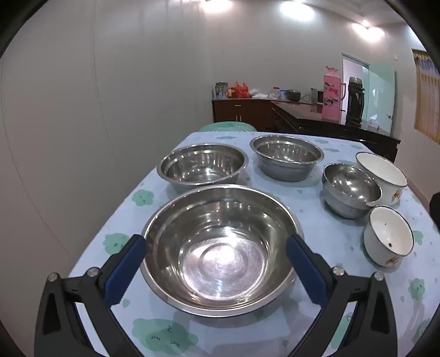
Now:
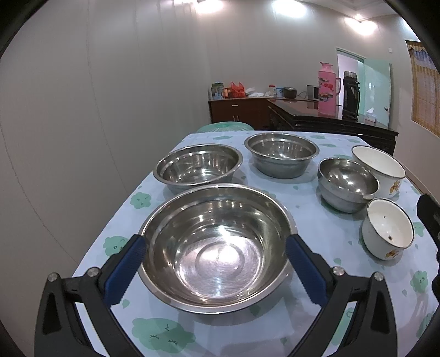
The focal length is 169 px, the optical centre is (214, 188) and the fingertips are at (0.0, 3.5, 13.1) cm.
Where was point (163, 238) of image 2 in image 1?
[167, 237]
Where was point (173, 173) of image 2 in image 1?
[177, 171]
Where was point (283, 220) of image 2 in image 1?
[289, 224]
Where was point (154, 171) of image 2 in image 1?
[158, 168]
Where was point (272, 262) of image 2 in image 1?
[276, 266]
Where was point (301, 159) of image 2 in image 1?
[306, 163]
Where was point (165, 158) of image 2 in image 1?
[169, 155]
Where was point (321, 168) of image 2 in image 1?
[326, 173]
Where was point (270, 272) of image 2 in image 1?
[274, 276]
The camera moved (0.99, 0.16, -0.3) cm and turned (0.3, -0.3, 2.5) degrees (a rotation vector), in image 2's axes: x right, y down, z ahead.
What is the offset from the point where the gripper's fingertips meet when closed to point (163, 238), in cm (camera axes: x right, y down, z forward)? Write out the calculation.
Same point in image 1: (167, 237)
Lens distortion: small
Corrected for the turn = (167, 237) rotated by (-0.3, 0.3, -2.5) degrees = (170, 240)
Shift in x = 170 - 163 = 7 px, too small to triangulate
Estimated depth ~ 20.5 cm
Right of the camera ~ -6.7 cm
Down from the camera ~ 6.5 cm
Offset = (right, down, depth) - fingertips = (-6.7, 6.5, 20.5) - (0.0, 3.5, 13.1) = (-6.7, 3.0, 7.4) cm
Would the fingertips close on that exact spot? no
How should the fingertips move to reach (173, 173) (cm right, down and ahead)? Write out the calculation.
Same point in image 1: (177, 171)
Lens distortion: small
Corrected for the turn = (177, 171) rotated by (-0.3, 0.3, -2.5) degrees = (177, 174)
Shift in x = 177 - 173 = 4 px, too small to triangulate
Estimated depth ~ 34.4 cm
Right of the camera ~ -8.7 cm
Down from the camera ~ -3.1 cm
Offset = (right, down, depth) - fingertips = (-8.7, -3.1, 34.4) - (0.0, 3.5, 13.1) = (-8.7, -6.6, 21.3) cm
Would the fingertips close on that exact spot? no
